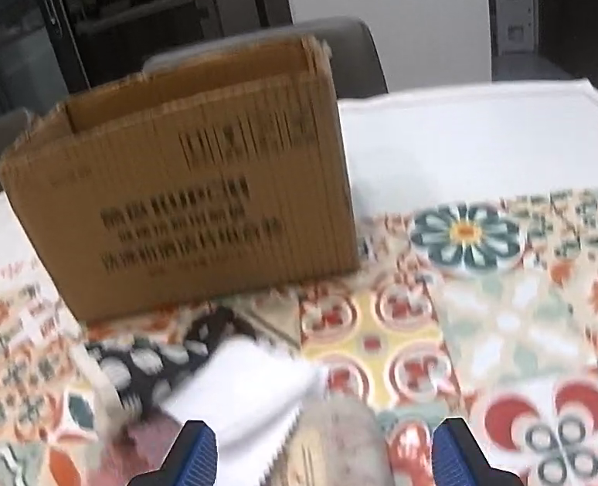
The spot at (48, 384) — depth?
Approx. 0.321 meters.
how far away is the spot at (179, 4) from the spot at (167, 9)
Approx. 0.115 meters.
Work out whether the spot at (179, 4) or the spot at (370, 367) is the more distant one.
The spot at (179, 4).
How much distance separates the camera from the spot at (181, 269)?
Approx. 0.336 meters.
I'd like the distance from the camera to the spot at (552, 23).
Approx. 2.788 meters.
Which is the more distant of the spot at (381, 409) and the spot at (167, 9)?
The spot at (167, 9).
